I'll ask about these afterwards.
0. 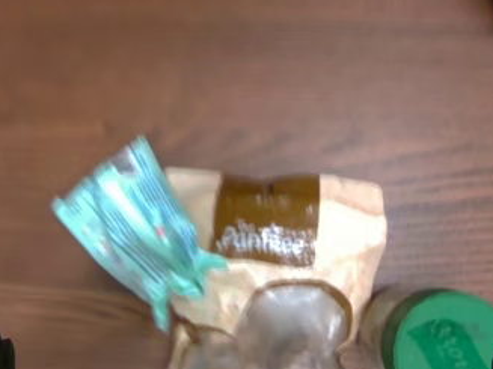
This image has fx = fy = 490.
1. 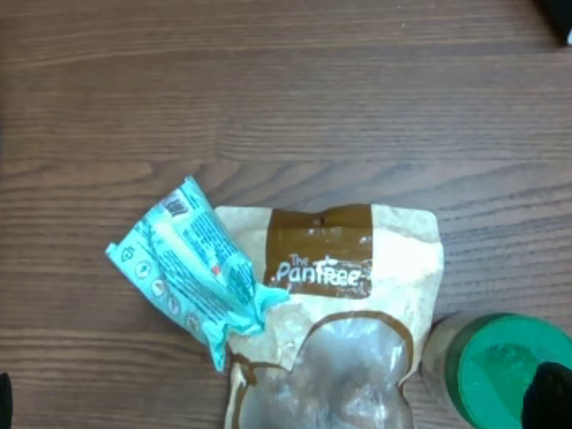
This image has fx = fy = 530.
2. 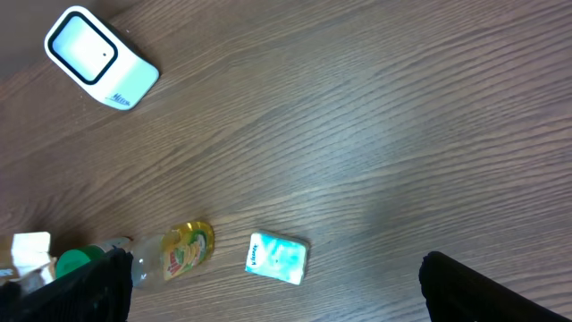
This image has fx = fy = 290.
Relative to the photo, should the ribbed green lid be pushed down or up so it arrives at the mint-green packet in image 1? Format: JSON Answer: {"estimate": "up"}
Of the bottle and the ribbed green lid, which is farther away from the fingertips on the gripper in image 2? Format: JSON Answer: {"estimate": "ribbed green lid"}
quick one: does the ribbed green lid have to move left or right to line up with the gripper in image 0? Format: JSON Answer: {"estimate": "left"}
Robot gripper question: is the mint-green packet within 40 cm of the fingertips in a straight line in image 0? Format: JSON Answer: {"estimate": true}
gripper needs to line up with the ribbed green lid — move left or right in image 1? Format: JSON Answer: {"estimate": "right"}
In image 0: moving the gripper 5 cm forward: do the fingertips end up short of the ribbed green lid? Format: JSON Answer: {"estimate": true}
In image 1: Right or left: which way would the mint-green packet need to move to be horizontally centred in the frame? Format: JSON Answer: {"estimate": "right"}
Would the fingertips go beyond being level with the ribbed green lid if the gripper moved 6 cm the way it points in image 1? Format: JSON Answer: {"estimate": false}
